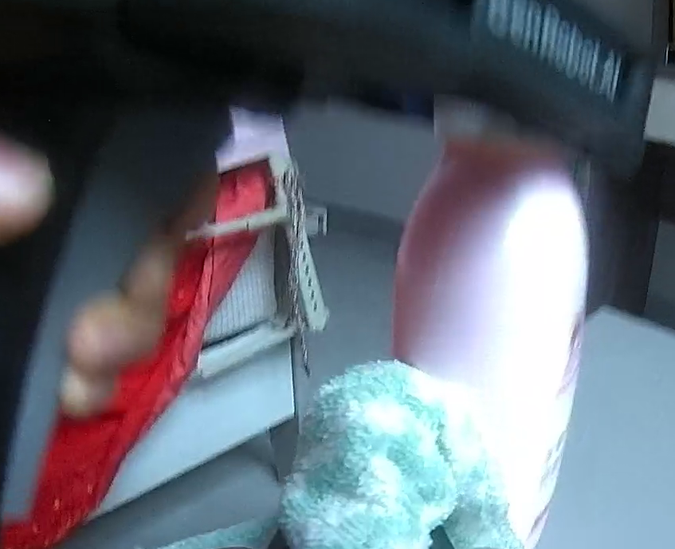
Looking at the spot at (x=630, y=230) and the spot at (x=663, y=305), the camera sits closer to the spot at (x=630, y=230).
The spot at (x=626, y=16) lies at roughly 1.643 meters from the camera.
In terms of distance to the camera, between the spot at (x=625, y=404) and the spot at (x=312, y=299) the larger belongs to the spot at (x=312, y=299).
